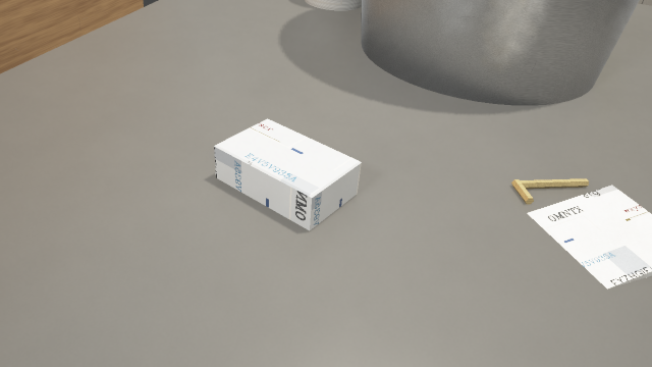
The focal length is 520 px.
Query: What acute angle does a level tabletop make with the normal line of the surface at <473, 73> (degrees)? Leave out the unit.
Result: 6
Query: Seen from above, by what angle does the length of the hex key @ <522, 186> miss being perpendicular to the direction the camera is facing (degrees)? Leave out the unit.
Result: 9
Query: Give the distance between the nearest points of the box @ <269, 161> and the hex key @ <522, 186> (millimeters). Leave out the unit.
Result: 84
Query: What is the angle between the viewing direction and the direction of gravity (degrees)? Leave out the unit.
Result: 55
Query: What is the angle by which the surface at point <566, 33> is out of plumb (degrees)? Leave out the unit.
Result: 6
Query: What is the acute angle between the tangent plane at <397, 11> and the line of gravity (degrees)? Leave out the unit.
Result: 6
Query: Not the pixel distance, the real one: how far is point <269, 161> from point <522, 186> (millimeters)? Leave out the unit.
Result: 132
